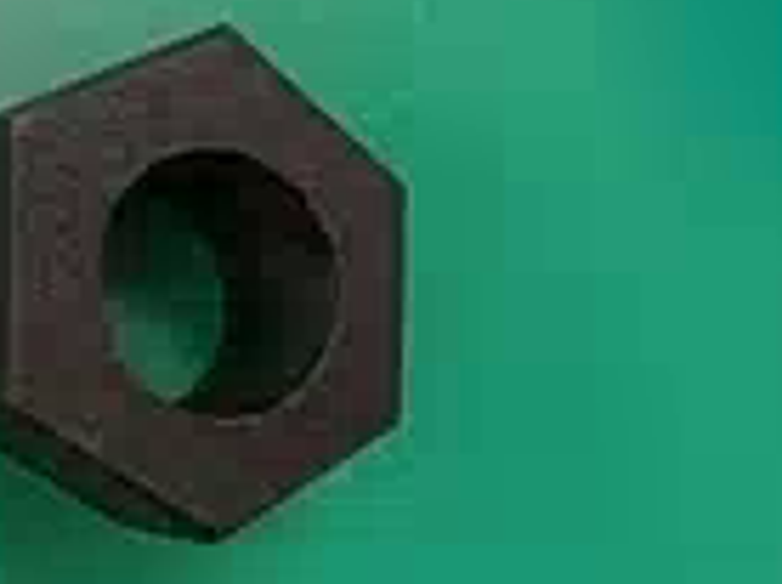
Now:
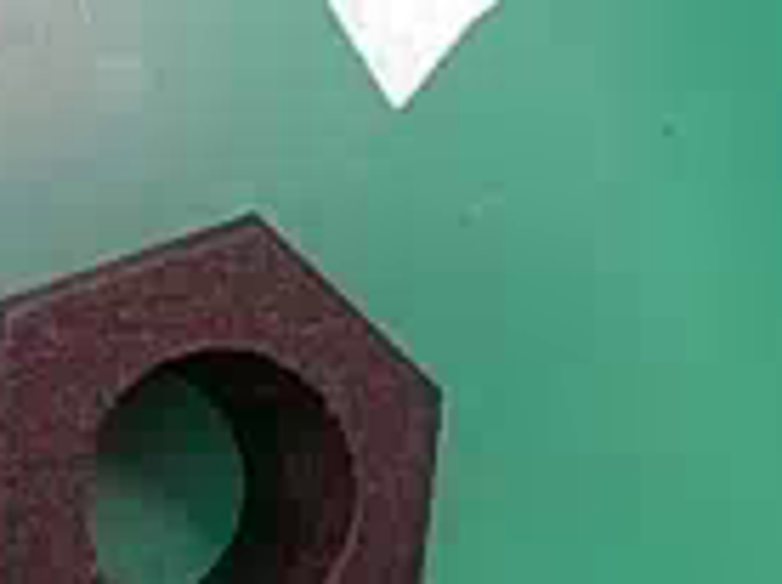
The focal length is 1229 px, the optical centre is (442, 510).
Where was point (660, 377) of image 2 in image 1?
[593, 183]
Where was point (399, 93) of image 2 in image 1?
out of view
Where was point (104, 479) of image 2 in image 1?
[108, 280]
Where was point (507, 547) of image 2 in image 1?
[466, 347]
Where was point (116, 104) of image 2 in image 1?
out of view
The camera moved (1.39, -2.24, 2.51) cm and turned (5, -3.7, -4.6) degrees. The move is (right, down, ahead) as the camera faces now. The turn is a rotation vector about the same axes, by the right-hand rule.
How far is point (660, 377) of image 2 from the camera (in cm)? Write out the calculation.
Match in image 1: (593, 183)
Lens distortion: small
Corrected for the turn = (593, 183) rotated by (-5, 3.7, 4.6) degrees = (692, 309)
Shift in y = 309 - 377 = -68 px
Pixels from centre = 309 - 510 = -201 px
Depth = (focal length × move down - pixels from centre × move ahead) / shift = (1229 × (-2.24) - (-201) × 2.51) / (-68) = (-2752.96 - (-504.51)) / (-68) = -2248.45 / (-68) = 33.1 cm
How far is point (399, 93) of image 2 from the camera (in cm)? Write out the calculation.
Match in image 1: out of view, so can't triangulate
Depth by eye ≈ 28.4 cm
